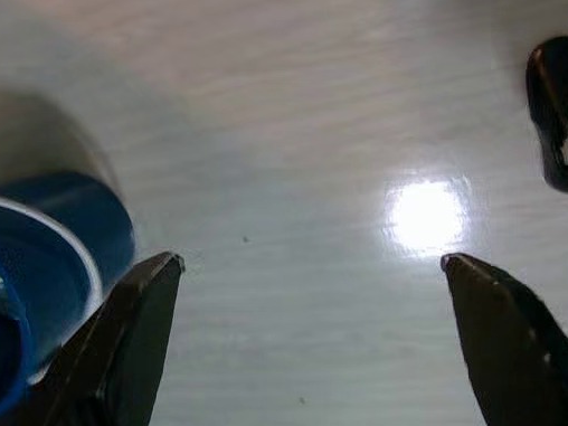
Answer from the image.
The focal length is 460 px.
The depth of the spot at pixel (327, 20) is 0.580 meters.
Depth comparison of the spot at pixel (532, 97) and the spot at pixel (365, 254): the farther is the spot at pixel (365, 254).
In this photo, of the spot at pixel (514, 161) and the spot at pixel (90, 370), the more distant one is the spot at pixel (514, 161).
